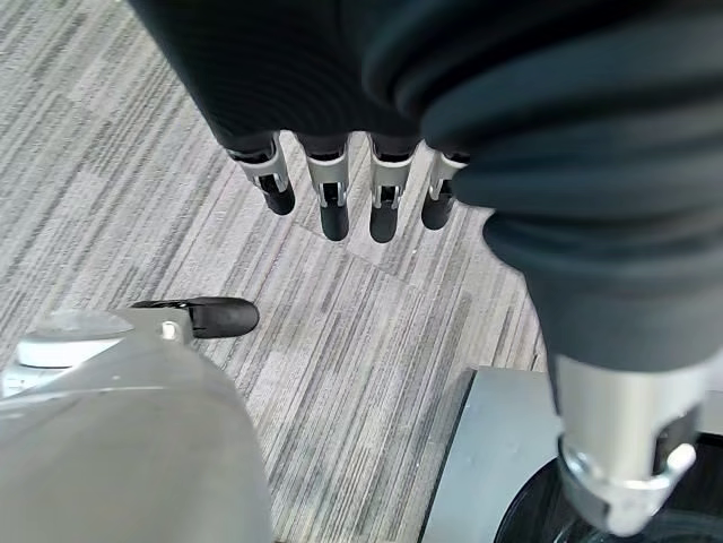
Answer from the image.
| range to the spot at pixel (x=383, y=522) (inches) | 24 |
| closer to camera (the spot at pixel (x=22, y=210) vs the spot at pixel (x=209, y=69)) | spot at pixel (x=209, y=69) |
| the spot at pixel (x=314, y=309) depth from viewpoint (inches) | 23 |
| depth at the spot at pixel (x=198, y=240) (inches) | 21 |
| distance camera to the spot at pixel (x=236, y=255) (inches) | 22 |
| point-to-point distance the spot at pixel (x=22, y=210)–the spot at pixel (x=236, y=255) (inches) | 11 |
